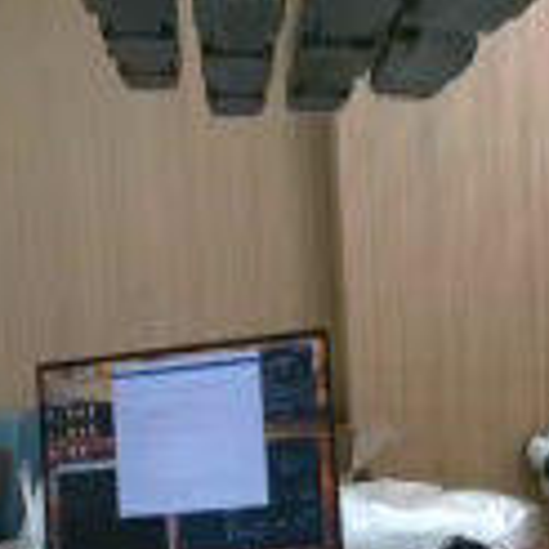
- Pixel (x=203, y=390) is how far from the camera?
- 42.8 inches
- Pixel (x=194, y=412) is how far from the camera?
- 42.7 inches
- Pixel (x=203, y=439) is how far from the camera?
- 42.4 inches
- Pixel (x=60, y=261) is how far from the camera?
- 107.6 inches
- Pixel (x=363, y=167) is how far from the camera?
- 105.4 inches
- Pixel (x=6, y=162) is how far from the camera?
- 106.9 inches
